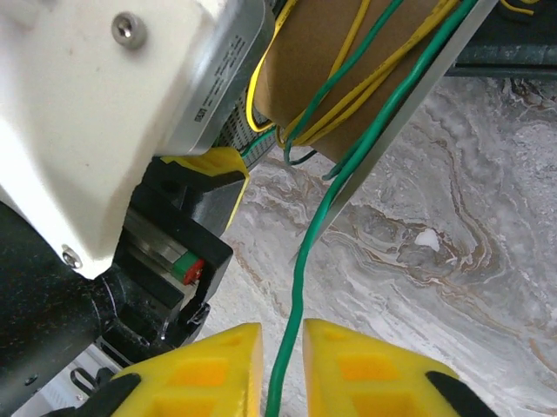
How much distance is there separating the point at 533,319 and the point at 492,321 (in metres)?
0.028

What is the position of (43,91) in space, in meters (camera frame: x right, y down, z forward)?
(-0.044, -0.022, 0.063)

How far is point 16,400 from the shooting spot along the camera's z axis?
0.082 metres

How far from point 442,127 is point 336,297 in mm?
194

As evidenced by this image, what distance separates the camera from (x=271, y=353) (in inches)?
14.58

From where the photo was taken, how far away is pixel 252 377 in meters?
0.069

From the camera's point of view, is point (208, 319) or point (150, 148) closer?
point (150, 148)

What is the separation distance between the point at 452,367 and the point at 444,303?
2.07 inches

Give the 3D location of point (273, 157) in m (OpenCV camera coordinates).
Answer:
(-0.007, -0.062, 0.409)

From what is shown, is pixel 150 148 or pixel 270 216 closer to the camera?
pixel 150 148

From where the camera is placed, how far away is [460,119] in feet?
1.020

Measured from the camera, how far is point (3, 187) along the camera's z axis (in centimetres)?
8.0

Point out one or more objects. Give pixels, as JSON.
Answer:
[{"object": "green cable", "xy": [298, 278]}]

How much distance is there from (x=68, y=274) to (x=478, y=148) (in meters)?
0.322

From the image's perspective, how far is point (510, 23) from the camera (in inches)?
11.70

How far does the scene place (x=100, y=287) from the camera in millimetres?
95

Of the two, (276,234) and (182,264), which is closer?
(182,264)

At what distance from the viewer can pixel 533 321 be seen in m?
0.262
